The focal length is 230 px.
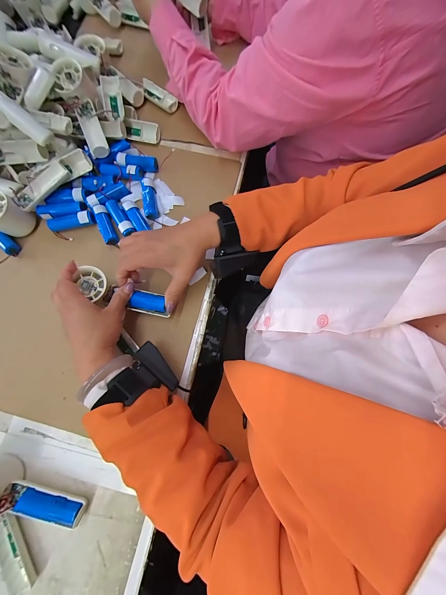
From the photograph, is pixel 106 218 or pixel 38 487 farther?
pixel 106 218

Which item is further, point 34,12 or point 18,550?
point 34,12

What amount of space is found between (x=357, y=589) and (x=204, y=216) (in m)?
0.35

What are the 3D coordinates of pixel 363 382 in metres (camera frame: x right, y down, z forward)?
(0.096, 0.058, 0.157)

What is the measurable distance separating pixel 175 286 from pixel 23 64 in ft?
1.48

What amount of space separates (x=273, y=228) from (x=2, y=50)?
0.51 m

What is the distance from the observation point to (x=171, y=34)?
1.168 feet

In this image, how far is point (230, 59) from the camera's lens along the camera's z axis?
1.700 ft

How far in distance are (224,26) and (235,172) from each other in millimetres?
324

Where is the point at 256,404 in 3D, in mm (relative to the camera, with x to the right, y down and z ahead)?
(30, 96, 207)

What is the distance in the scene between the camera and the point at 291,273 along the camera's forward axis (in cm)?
23.3

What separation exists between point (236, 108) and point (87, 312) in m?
0.35

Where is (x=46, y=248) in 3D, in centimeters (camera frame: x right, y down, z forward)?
(-30.7, -8.5, 39.8)

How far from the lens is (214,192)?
45.9cm

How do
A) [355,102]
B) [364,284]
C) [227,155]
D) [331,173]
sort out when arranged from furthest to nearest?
1. [227,155]
2. [331,173]
3. [355,102]
4. [364,284]

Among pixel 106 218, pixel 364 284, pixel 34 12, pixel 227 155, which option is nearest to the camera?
pixel 364 284

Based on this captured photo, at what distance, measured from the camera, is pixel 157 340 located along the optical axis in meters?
0.36

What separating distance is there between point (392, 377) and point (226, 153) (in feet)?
1.45

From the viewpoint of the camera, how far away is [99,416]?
9.12 inches

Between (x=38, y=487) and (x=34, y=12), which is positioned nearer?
(x=38, y=487)

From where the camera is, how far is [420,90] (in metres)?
0.27

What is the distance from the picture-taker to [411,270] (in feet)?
0.50

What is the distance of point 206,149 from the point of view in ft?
1.45
